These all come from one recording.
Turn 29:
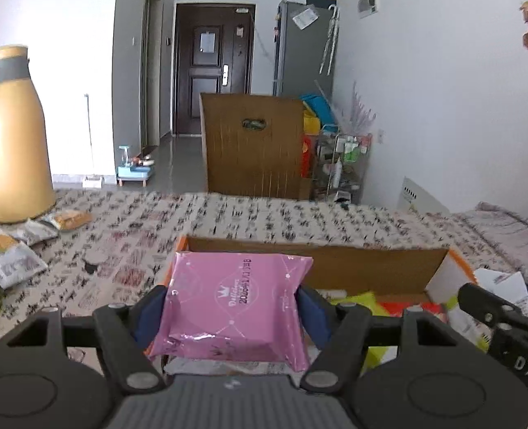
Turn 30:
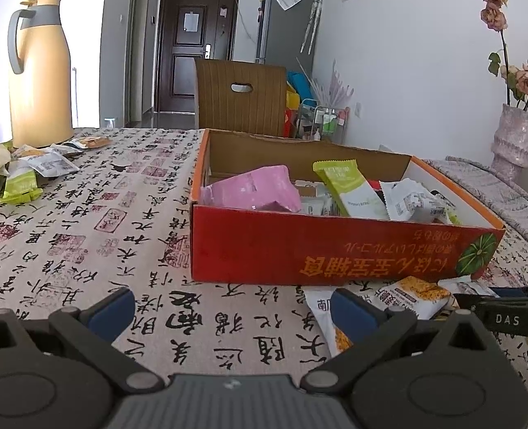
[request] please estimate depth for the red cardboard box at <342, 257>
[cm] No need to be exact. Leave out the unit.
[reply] 24
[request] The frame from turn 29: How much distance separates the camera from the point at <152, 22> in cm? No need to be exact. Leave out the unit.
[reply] 314
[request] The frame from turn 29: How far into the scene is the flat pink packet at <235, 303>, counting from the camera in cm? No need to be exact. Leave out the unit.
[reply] 13
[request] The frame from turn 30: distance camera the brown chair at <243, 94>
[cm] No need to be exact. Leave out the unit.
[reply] 114
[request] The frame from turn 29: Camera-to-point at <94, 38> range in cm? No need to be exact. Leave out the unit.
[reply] 197
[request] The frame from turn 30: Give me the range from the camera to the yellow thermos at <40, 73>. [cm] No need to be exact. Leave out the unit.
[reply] 41
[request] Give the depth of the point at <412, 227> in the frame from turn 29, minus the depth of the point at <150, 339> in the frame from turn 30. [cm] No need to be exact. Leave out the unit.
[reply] 37
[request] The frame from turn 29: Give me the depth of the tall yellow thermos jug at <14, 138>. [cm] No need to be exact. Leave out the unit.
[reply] 36
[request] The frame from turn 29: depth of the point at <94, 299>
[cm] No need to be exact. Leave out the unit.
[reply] 29
